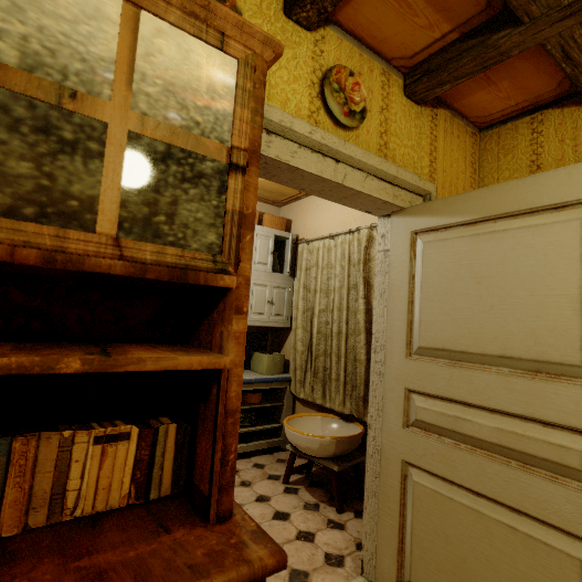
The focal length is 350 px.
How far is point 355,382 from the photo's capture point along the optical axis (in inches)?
123

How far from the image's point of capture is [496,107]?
231cm

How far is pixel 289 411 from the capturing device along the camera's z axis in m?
3.95

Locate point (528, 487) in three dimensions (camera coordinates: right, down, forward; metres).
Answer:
(0.92, 0.76, 1.37)

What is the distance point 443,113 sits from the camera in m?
2.30

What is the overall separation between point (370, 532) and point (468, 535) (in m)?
0.64

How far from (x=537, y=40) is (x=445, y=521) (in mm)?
2247

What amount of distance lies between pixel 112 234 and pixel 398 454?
5.79 feet

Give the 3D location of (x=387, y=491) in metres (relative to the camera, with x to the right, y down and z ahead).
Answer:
(0.51, 1.08, 1.90)

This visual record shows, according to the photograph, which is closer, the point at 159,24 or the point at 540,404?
the point at 159,24

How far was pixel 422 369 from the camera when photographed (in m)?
1.80

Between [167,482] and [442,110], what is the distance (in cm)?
252

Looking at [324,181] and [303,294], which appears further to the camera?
[303,294]

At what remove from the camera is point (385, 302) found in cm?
207

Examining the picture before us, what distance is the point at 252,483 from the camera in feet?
10.2

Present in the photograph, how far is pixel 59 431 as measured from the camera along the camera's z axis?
823mm

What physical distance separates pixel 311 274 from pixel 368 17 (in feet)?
7.75

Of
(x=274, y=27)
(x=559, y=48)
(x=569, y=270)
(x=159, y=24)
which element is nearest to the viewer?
(x=159, y=24)

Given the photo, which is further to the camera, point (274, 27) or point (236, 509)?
point (274, 27)

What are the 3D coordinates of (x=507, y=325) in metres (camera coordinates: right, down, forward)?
(0.92, 0.14, 1.49)

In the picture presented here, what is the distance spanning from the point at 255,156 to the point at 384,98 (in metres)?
1.39

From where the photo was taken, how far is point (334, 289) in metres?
3.51

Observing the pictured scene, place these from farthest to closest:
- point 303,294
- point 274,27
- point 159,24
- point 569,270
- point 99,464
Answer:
point 303,294
point 274,27
point 569,270
point 99,464
point 159,24
